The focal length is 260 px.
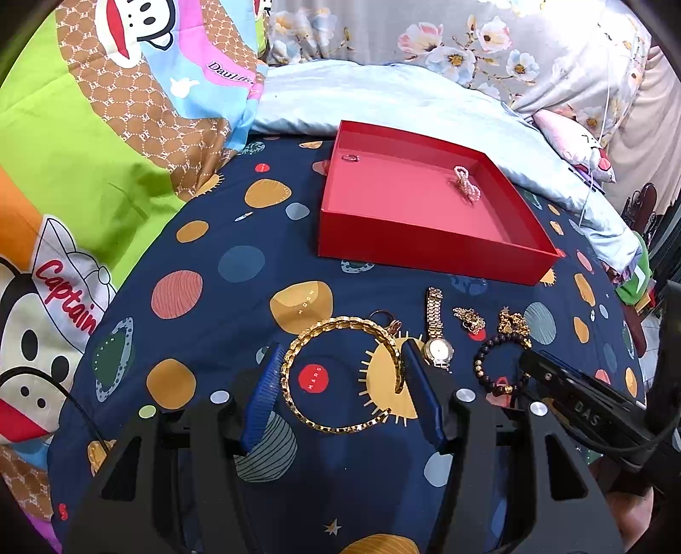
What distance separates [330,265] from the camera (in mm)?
223

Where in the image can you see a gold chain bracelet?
(340, 375)

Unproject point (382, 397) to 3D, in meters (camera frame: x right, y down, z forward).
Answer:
(0.028, 0.080, 0.159)

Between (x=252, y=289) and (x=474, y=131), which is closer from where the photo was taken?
(x=252, y=289)

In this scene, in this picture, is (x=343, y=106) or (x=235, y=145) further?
(x=343, y=106)

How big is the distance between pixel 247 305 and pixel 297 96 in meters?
0.465

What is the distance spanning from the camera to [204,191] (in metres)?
0.281

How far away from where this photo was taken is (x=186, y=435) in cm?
6.1

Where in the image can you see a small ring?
(350, 158)

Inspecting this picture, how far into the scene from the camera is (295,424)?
0.141m

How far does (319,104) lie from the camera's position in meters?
0.420

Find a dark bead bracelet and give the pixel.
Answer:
[496, 362]

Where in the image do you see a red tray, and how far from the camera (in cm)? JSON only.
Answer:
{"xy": [425, 252], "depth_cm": 21.1}

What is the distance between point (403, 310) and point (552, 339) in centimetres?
17.2

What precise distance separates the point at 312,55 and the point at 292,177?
1004mm

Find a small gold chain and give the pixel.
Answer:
(468, 320)

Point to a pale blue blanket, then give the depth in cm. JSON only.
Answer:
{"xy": [404, 106], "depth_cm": 50.9}

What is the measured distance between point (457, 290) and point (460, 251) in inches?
1.45

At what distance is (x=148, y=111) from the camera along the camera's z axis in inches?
8.57

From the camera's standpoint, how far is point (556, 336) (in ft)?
0.659

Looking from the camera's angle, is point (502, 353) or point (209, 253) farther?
point (209, 253)

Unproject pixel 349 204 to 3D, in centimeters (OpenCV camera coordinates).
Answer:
(0.9, -8.0, 28.1)

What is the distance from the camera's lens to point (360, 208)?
27.9cm
